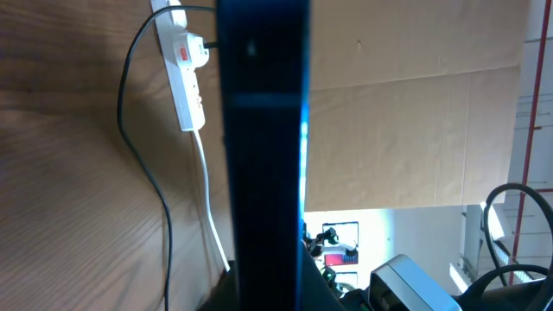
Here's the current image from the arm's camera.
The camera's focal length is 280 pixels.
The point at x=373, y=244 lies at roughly 343 centimetres from the camera.
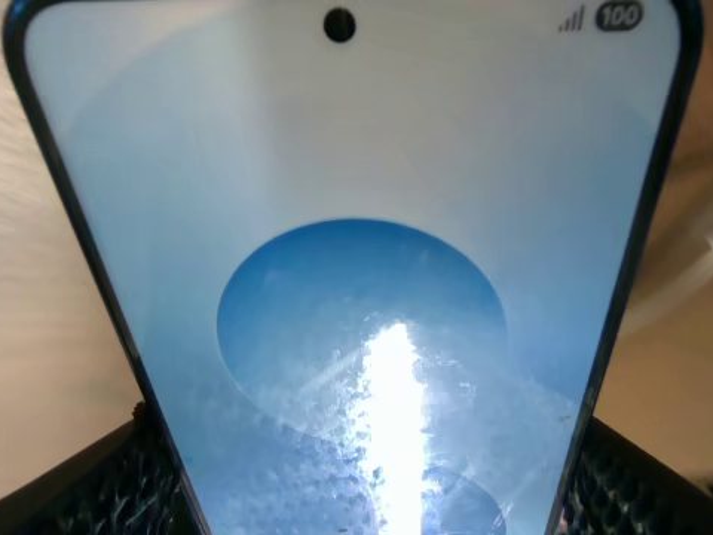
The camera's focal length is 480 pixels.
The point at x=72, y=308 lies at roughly 16 centimetres from the camera.
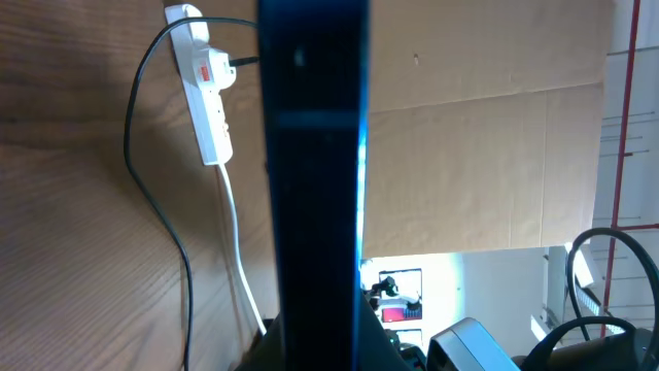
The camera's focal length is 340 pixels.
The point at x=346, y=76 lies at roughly 5 centimetres from the camera.
